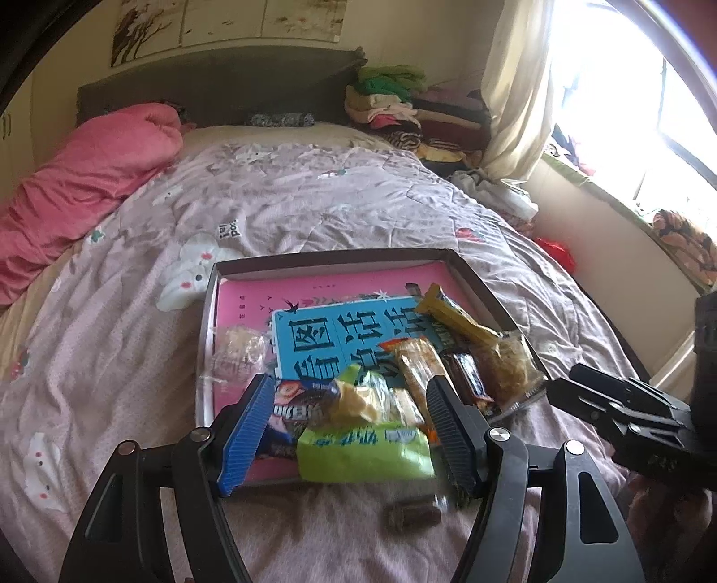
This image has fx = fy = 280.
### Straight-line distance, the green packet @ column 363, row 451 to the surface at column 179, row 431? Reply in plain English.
~142 millimetres

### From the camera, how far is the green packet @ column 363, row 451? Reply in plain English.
I'd estimate 140 millimetres.

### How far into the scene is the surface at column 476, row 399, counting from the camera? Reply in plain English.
Roughly 199 millimetres from the viewpoint.

